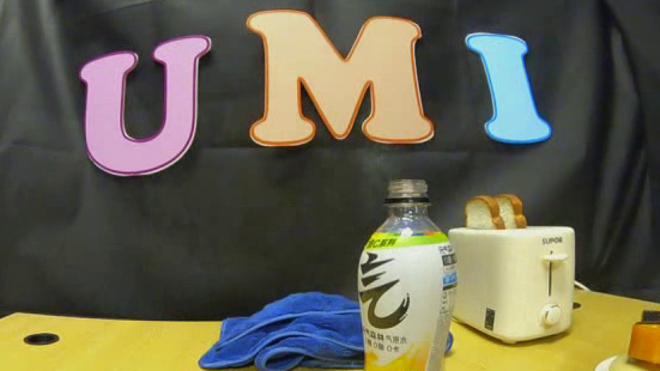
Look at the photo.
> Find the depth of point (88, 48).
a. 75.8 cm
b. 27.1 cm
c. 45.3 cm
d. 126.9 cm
a.
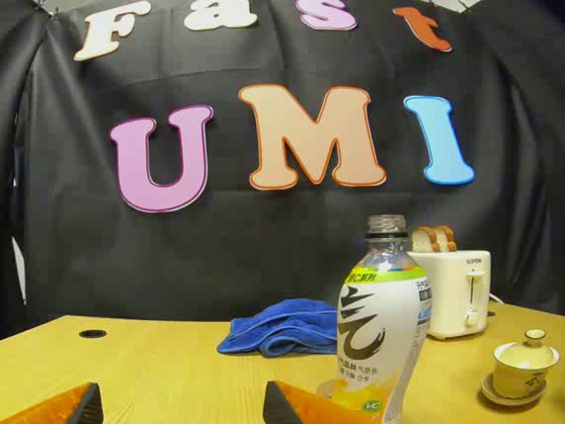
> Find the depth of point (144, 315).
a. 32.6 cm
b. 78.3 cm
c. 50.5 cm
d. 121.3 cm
b.
